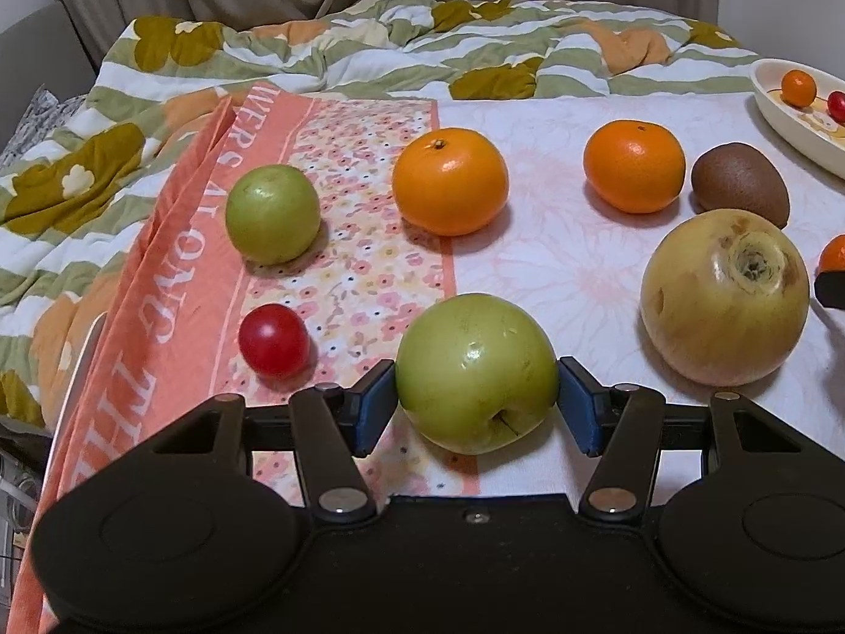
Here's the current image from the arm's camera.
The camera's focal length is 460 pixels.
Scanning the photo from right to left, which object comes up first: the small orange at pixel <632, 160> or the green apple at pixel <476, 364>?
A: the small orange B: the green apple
A
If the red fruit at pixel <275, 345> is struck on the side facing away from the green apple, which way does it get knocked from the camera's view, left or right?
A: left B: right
B
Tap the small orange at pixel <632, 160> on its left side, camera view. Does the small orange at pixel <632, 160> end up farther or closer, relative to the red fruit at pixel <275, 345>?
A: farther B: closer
A
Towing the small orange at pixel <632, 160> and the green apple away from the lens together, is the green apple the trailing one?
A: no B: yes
B
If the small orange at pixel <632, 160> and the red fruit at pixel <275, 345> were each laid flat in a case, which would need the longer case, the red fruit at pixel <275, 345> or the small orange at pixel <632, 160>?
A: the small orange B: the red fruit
A
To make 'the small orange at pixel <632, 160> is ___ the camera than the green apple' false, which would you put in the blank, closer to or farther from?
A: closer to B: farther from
A
